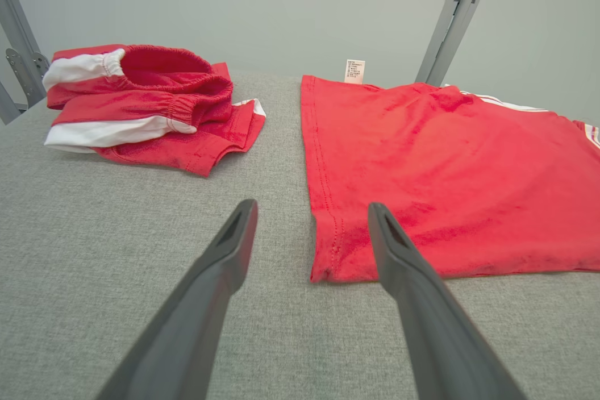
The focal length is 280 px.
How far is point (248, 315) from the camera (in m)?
0.160
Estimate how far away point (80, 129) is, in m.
0.211
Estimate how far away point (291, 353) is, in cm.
15.1
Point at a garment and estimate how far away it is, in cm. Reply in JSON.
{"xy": [141, 95], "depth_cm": 21.2}
